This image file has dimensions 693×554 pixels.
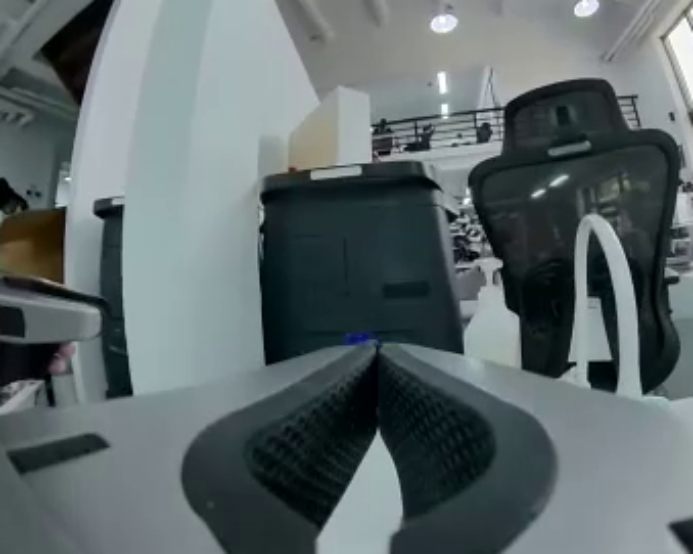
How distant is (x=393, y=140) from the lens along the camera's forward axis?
5614 mm

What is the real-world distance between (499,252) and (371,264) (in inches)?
13.67

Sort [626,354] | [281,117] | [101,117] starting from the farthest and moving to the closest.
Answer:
[281,117] > [101,117] > [626,354]

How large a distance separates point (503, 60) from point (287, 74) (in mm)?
4820

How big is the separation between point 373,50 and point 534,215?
6346mm

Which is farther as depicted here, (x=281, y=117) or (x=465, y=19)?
(x=465, y=19)

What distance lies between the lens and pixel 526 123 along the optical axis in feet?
2.03

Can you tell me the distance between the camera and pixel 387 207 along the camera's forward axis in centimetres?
76.9

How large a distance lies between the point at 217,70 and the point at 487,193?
2.410 ft

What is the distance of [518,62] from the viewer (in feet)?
14.83

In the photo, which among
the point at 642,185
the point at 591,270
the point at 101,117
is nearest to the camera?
the point at 642,185

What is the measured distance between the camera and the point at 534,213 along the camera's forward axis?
678mm

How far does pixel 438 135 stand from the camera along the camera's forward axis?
5555 mm

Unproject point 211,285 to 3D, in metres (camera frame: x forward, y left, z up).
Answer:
(0.645, 0.283, -0.025)

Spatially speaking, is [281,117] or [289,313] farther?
[281,117]

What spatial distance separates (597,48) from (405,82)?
4.29 metres

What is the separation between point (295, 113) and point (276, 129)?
442 millimetres

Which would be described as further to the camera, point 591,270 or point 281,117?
point 281,117

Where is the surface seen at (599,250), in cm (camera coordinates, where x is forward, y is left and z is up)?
(63.2, -62.6, 3.1)

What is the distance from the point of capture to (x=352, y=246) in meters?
0.79

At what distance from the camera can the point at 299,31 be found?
5060mm

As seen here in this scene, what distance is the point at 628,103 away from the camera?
3.93 metres

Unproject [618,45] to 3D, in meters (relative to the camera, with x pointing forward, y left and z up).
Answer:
(3.513, -5.352, 4.140)
